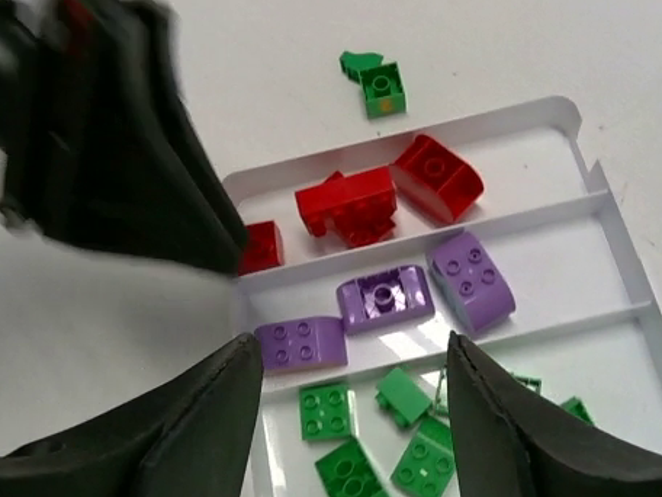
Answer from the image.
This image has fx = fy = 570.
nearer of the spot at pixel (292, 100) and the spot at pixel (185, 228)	the spot at pixel (185, 228)
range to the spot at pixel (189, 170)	28.2 cm
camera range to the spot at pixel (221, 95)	49.7 cm
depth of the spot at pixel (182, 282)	43.6 cm
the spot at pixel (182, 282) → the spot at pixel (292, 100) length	17.3 cm
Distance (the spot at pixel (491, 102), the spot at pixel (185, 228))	28.8 cm
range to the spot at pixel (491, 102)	44.7 cm
